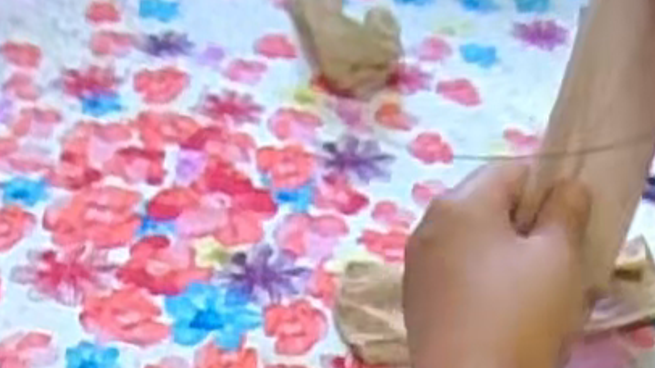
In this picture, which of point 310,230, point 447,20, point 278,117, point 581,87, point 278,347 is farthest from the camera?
point 447,20

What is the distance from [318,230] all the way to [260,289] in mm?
55

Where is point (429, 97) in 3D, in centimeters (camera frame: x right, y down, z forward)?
(6.5, -5.5, 70.7)

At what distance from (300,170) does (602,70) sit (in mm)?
234

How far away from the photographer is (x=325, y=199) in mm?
624

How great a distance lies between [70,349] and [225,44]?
0.886 feet

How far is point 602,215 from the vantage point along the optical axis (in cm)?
45.7

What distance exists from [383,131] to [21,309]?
9.63 inches

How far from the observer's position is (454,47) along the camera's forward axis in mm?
749

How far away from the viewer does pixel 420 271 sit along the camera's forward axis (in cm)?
42.6

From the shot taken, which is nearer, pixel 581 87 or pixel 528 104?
pixel 581 87

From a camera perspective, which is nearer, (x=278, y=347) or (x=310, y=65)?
(x=278, y=347)

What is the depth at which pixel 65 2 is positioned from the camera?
74.5 cm

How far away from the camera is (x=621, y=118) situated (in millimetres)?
448

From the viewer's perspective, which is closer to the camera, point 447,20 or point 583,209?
point 583,209

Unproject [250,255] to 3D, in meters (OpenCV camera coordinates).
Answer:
(-0.040, 0.038, 0.587)

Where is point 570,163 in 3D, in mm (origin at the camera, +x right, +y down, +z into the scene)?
(99, -8, 455)

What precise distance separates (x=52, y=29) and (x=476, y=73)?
0.28 m

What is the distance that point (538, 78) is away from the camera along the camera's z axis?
73.7 centimetres

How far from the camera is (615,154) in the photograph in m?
0.45

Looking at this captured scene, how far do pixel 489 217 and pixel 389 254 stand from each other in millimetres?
179

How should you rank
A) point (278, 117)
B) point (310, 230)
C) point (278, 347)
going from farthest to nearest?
point (278, 117) > point (310, 230) > point (278, 347)

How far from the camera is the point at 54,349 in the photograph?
0.53 meters
